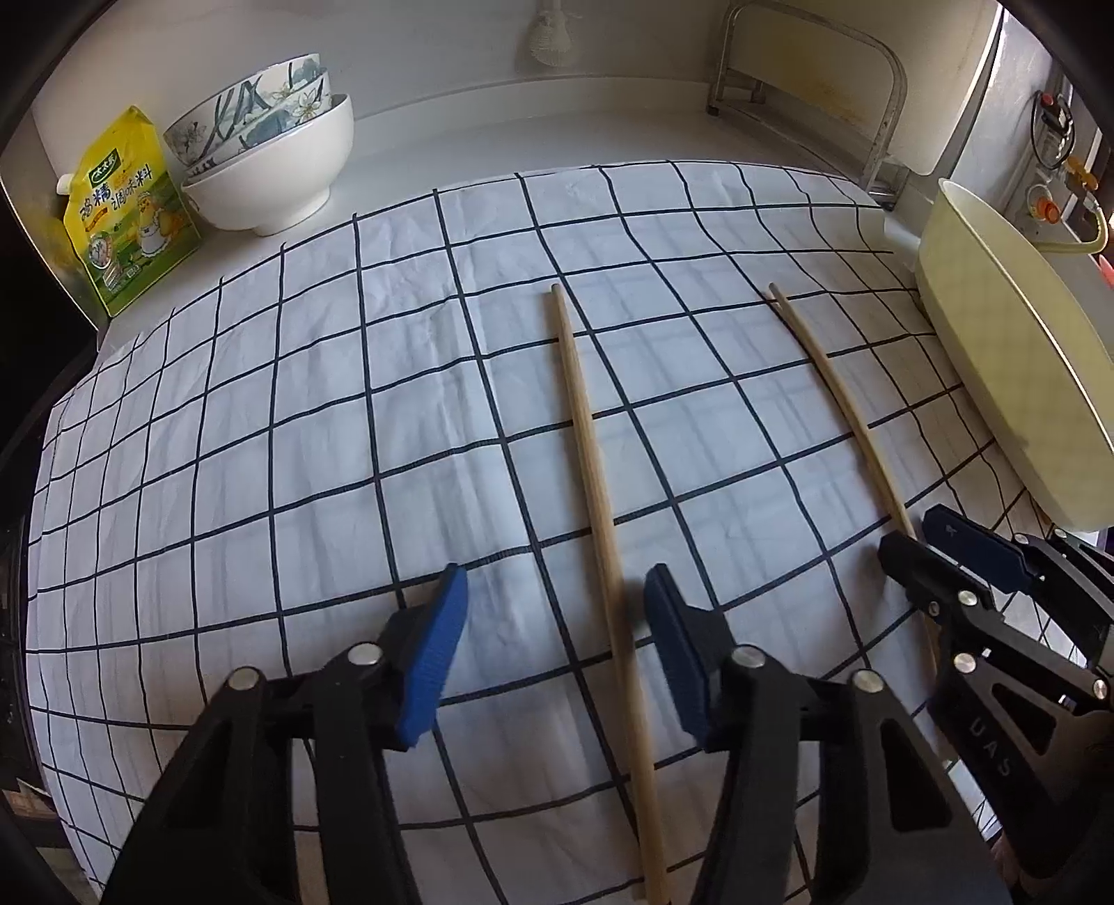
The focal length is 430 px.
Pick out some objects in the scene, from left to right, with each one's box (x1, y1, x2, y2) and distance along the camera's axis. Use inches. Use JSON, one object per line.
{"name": "white bowl", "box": [181, 94, 354, 235], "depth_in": 7.0}
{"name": "wooden chopstick", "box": [551, 283, 670, 905], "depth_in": 3.9}
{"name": "wooden chopstick", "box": [769, 283, 941, 669], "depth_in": 5.4}

